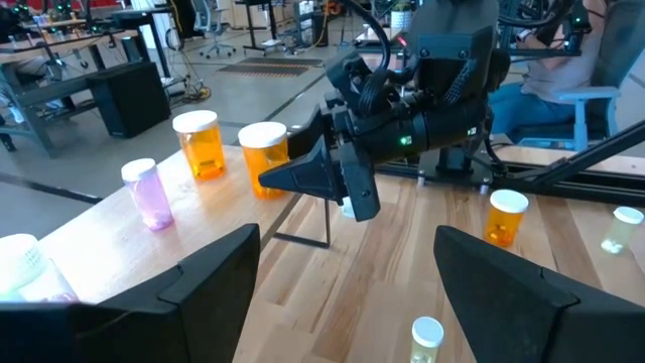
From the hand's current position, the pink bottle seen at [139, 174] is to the left.
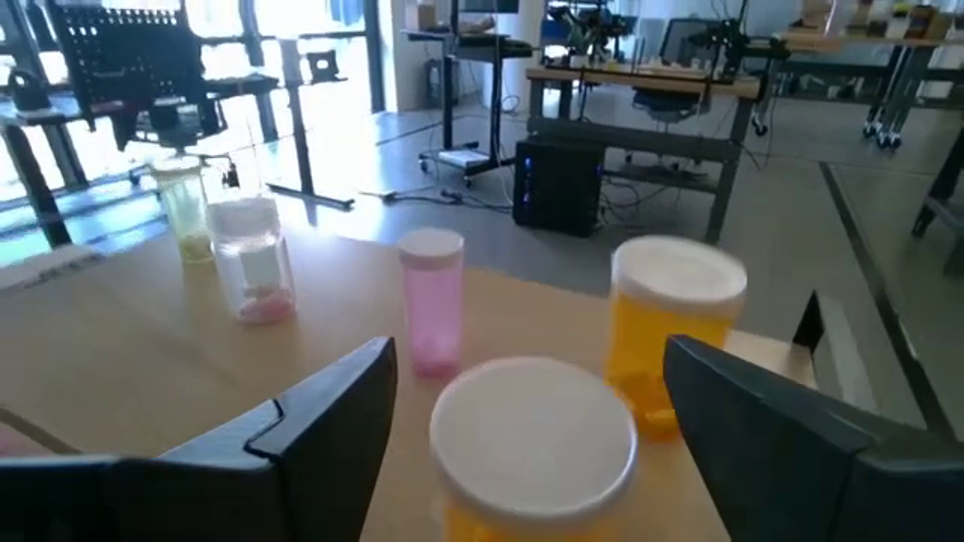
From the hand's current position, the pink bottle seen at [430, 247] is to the left.
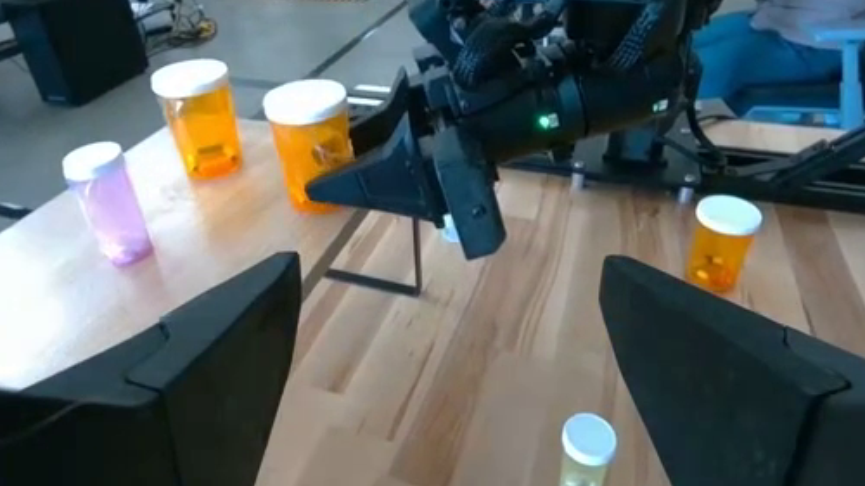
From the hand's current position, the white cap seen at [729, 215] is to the right.
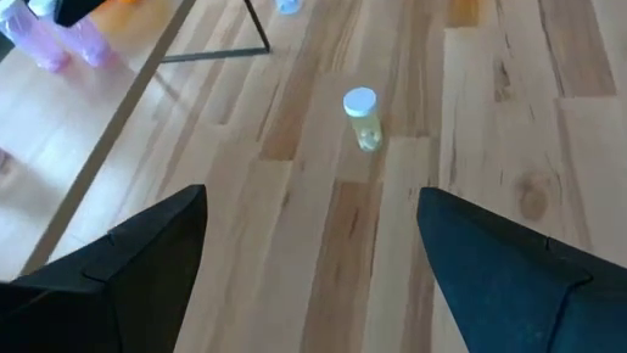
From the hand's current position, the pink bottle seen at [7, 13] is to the left.
